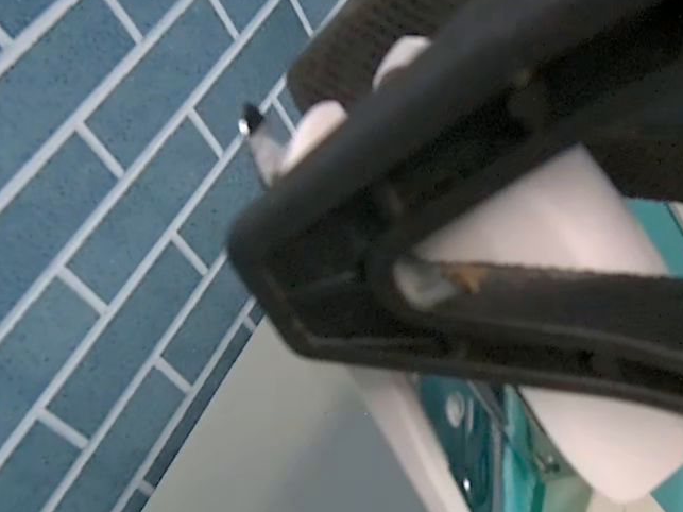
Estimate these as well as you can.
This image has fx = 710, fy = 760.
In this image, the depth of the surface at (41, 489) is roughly 44.7 centimetres.
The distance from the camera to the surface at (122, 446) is 48.3 centimetres.
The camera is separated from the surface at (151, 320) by 49.4 centimetres.
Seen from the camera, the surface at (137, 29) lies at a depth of 47.8 centimetres.
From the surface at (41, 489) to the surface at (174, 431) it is 8.6 centimetres.
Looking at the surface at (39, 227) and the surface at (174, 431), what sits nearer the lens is the surface at (39, 227).
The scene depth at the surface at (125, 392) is 48.3 centimetres.
